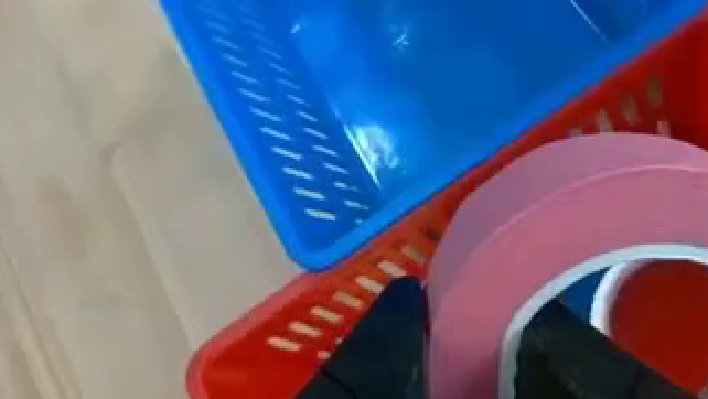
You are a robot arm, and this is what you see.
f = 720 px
<question>For this image, is point (526,320) less than 200 mm away from the camera? True or false?</question>
<answer>true</answer>
<question>Roughly how much farther back than point (585,23) is point (118,349)?</question>
<answer>approximately 47 mm</answer>
<question>What is the distance between the camera and point (462,296)?</question>
<answer>approximately 90 mm</answer>
<question>What's the distance from my viewpoint to point (387,104)?</question>
<answer>approximately 236 mm</answer>
<question>Which one's further back, point (700,225) or point (69,300)?</question>
<answer>point (69,300)</answer>
